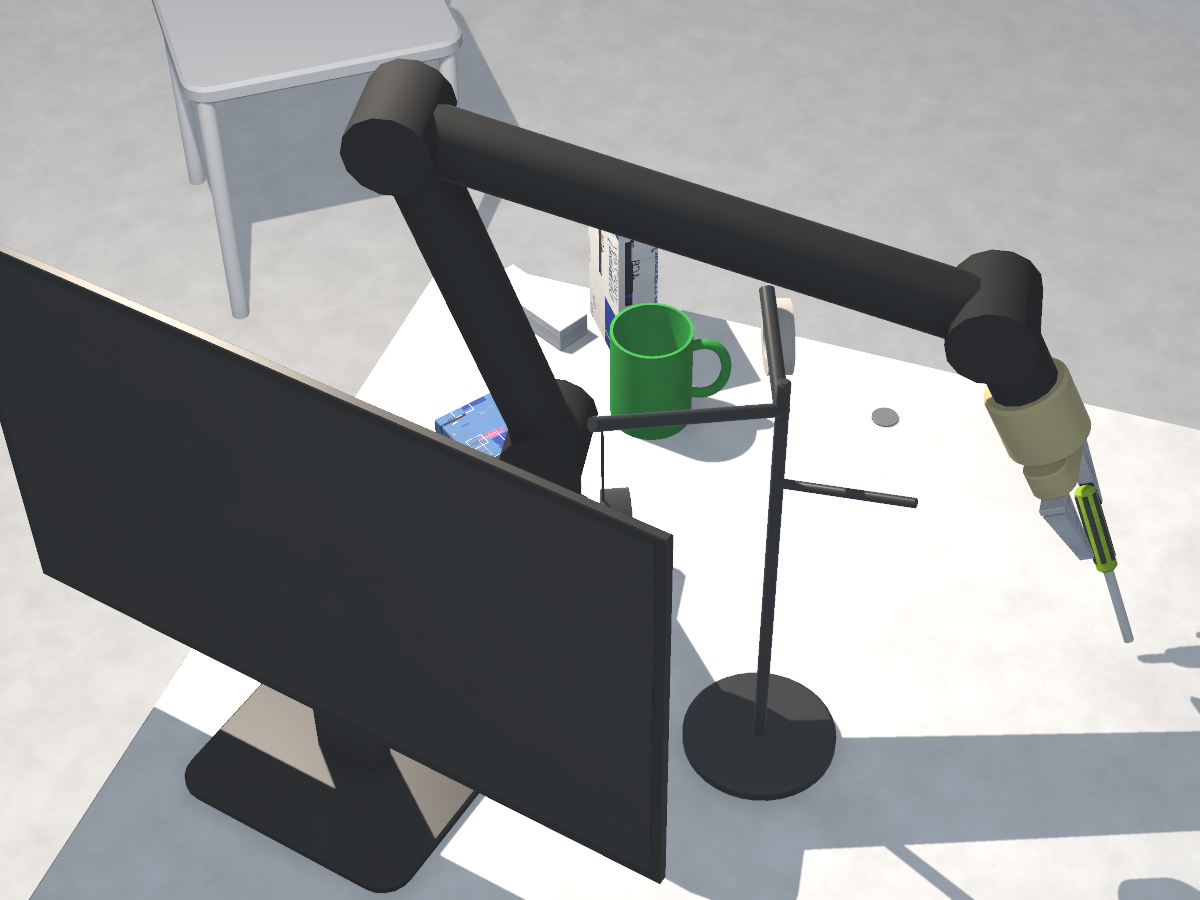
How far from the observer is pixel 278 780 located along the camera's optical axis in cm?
174.9

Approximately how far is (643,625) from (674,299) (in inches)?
86.24

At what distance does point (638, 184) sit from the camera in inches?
64.05

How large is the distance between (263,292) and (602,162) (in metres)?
2.032

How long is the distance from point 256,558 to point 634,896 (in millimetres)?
397

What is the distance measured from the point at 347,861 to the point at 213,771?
14.7cm

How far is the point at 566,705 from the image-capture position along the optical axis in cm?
151.3

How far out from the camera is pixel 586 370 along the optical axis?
211.2 cm

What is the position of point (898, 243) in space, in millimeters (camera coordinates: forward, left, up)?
(3660, -510, 353)

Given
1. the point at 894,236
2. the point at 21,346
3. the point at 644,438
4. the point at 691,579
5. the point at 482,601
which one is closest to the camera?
the point at 482,601

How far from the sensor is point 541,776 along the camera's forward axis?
1.593 meters

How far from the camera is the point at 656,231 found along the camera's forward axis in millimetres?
1633

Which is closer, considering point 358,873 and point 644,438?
point 358,873

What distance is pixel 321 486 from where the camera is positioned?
4.942 feet

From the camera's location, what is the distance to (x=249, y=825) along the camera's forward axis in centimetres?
172.4

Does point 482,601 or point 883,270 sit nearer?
point 482,601

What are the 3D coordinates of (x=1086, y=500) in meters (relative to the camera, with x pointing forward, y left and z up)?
(1.794, -0.408, -0.042)
